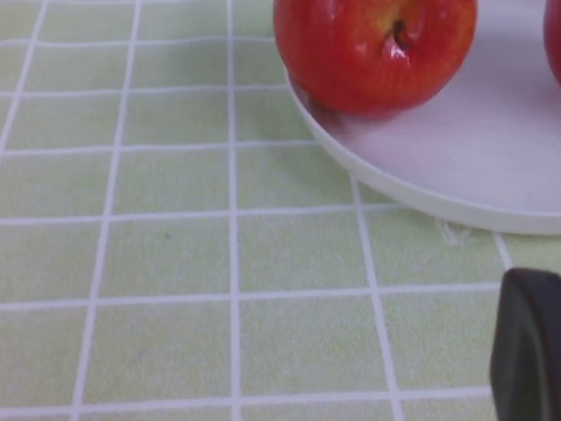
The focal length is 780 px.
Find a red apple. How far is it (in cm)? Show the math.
Location: (375, 0)
Edges: (273, 11), (476, 11)
Size in the image = 476 - 273 = 203 px
Actual size ≈ 7.7 cm
Distance = focal length · actual size / size in the image = 780 · 7.7 / 203 = 29.6 cm
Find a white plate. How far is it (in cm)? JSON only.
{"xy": [501, 155], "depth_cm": 31.4}
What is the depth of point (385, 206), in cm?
29.7
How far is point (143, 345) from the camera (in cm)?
25.3
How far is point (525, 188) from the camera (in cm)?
30.0
